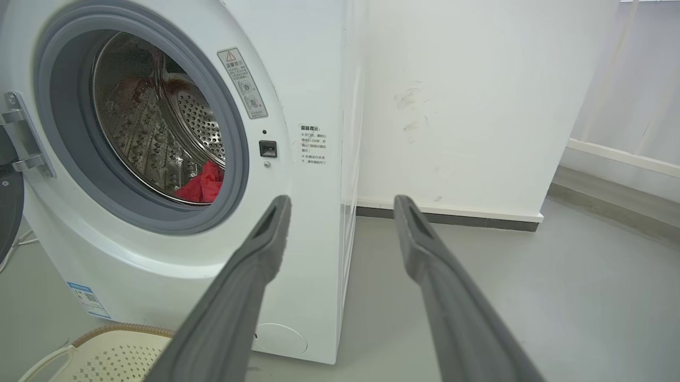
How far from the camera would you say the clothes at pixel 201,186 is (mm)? 573 millimeters
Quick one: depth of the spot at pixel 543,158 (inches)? 33.4 inches
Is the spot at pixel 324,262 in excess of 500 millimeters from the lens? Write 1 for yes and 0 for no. 0
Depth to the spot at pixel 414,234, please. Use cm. 9.2 centimeters
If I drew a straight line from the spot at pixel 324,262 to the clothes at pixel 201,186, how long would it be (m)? 0.347 meters
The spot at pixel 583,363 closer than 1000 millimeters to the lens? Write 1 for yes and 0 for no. 1
